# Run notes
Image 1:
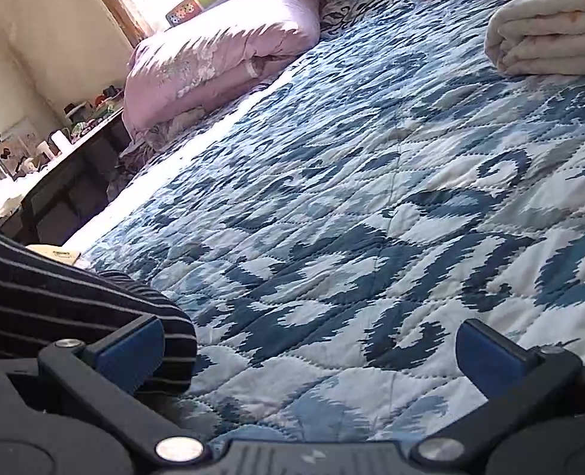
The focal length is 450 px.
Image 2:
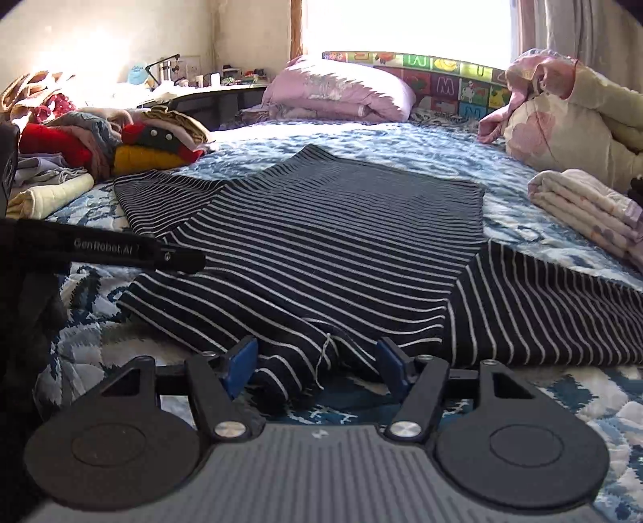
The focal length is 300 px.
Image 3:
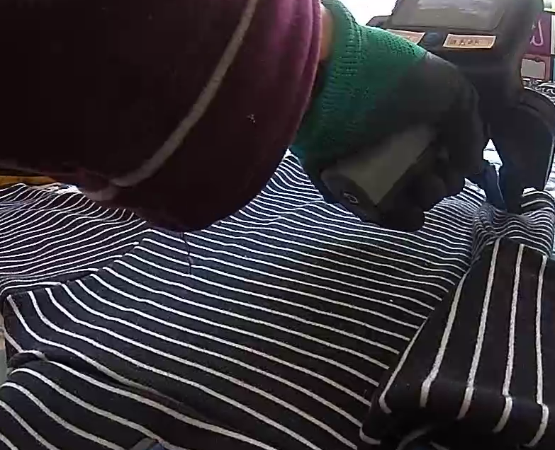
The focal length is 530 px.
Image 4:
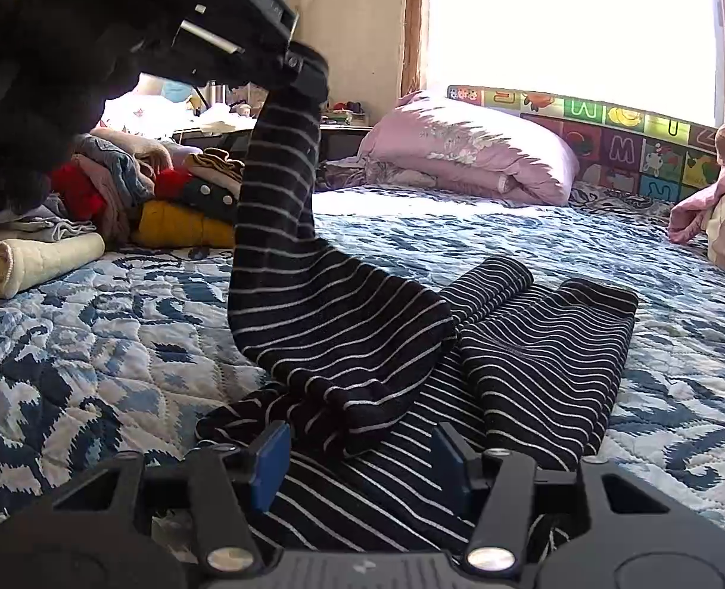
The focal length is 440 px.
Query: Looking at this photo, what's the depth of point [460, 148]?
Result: The camera is 125.1 cm from point [460, 148].
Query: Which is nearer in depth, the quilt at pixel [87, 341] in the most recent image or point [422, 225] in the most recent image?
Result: The nearer one is the quilt at pixel [87, 341] in the most recent image.
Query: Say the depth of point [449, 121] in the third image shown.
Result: It's 26.0 cm away.
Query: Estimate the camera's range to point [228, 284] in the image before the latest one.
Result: Approximately 25.2 cm.
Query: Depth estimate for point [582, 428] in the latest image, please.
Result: Its depth is about 20.3 cm.
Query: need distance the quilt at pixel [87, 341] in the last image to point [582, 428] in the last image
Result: Around 35.2 cm.
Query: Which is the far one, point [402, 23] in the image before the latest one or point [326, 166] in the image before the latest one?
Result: Point [402, 23] in the image before the latest one lies farther out.
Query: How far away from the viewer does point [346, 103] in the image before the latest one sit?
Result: 23.5 cm or so.
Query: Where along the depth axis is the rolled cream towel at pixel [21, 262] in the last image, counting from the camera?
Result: 37.1 cm from the camera.
